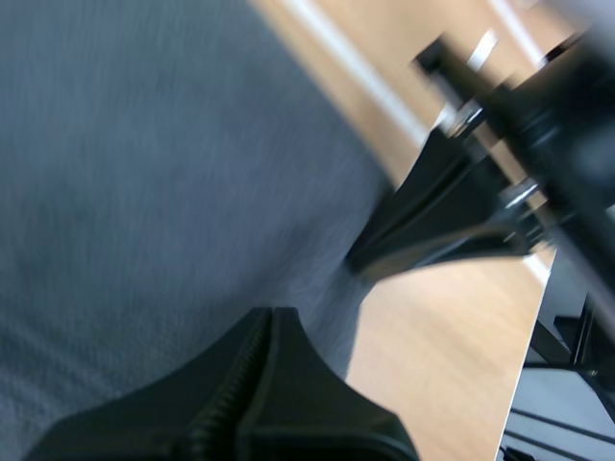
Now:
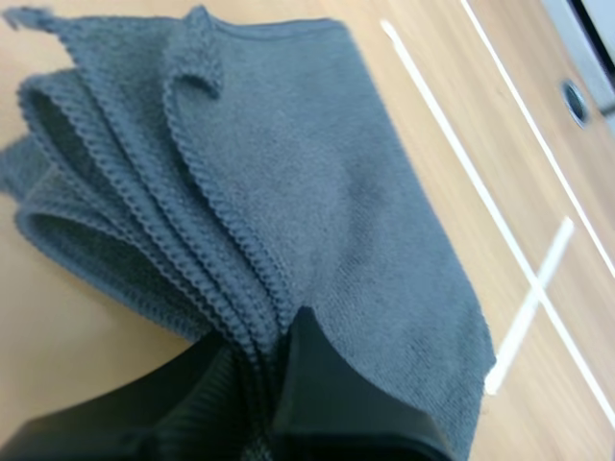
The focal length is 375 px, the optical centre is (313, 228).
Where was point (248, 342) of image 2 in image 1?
moved
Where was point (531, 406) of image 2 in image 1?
[424, 288]
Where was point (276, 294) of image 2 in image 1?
moved
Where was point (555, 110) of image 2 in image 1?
out of view
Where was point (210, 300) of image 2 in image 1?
moved
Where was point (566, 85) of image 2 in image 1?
out of view
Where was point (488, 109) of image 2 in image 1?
out of view
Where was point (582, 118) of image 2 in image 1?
out of view
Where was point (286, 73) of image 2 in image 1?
out of view
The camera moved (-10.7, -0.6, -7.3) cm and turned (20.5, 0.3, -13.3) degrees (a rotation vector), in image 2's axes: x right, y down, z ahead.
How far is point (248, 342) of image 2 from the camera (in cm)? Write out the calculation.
Same point in image 1: it moved, so can't triangulate
Depth ≈ 9.8 cm
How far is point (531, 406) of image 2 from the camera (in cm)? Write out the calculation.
Same point in image 1: (424, 288)
Lens distortion: small
Without the rotation = (424, 288) rotated by (-20.5, -0.3, 13.3) degrees = (402, 469)
Shift in x = 402 - 531 = -129 px
Pixels from centre = 402 - 313 = 89 px
Depth = (focal length * move right - pixels from centre * move ahead) / shift = (375 * (-10.7) - 89 * (-7.3)) / (-129) = (-4012.5 - (-649.7)) / (-129) = -3362.8 / (-129) = 26.1 cm
